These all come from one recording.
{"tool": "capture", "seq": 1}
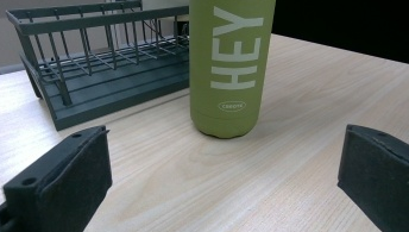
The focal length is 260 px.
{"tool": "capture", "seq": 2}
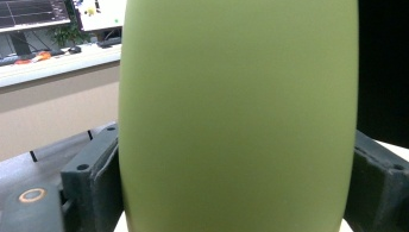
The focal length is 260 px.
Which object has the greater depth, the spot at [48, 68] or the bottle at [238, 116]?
the spot at [48, 68]
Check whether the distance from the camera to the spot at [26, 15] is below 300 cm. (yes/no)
yes
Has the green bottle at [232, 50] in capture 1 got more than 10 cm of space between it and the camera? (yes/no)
yes
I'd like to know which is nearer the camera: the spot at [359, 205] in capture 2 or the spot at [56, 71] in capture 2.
the spot at [359, 205] in capture 2
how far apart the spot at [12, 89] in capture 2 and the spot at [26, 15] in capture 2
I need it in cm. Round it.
55 cm
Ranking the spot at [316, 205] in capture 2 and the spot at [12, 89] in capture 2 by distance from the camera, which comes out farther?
the spot at [12, 89] in capture 2
